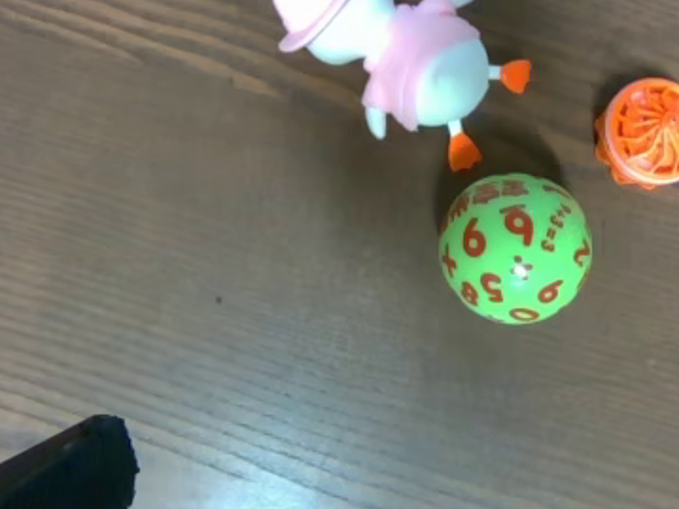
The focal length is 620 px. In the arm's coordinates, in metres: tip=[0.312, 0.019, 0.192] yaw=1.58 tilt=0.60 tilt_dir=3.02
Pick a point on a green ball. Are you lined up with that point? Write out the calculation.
Green ball: pixel (515, 243)
Where the gripper would land, going straight down: (370, 361)
Gap right in the image ≈ 0.054 m
Gap up in the image ≈ 0.051 m
Image right, in the arm's axes = (cos(yaw), sin(yaw)) = (cos(1.58), sin(1.58)) = (-0.009, 1.000)
Image up, in the arm's axes = (-sin(yaw), cos(yaw)) = (-1.000, -0.009)
Move = gap right × image right + gap up × image up = 0.054 × (-0.009, 1.000) + 0.051 × (-1.000, -0.009) = (-0.051, 0.054) m
Goal = tip + move = (0.312, 0.019) + (-0.051, 0.054) = (0.261, 0.073) m
Distance to move = √((-0.051)² + 0.054²) = 0.074 m
Lined up (within 0.02 m)? 0.074 ≥ 0.02, so no
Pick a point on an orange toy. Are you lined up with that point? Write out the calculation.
Orange toy: pixel (655, 131)
Where the gripper would land, going straight down: (370, 361)
Gap right in the image ≈ 0.134 m
Gap up in the image ≈ 0.112 m
Image right, in the arm's axes = (cos(yaw), sin(yaw)) = (cos(1.58), sin(1.58)) = (-0.009, 1.000)
Image up, in the arm's axes = (-sin(yaw), cos(yaw)) = (-1.000, -0.009)
Move = gap right × image right + gap up × image up = 0.134 × (-0.009, 1.000) + 0.112 × (-1.000, -0.009) = (-0.113, 0.133) m
Goal = tip + move = (0.312, 0.019) + (-0.113, 0.133) = (0.199, 0.152) m
Distance to move = √((-0.113)² + 0.133²) = 0.175 m
Lined up (within 0.02 m)? 0.175 ≥ 0.02, so no
